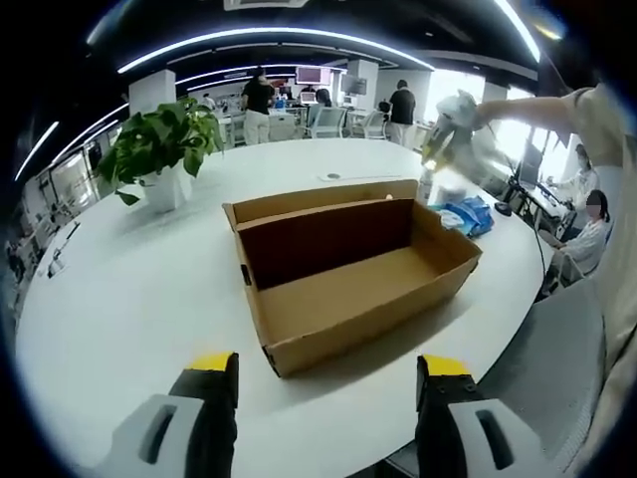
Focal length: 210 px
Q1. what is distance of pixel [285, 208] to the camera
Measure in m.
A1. 0.396 meters

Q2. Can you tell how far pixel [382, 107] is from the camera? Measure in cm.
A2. 238.7 centimeters

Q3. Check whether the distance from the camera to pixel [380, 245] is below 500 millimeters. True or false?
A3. True

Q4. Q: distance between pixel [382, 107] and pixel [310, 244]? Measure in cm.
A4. 313.6 centimeters

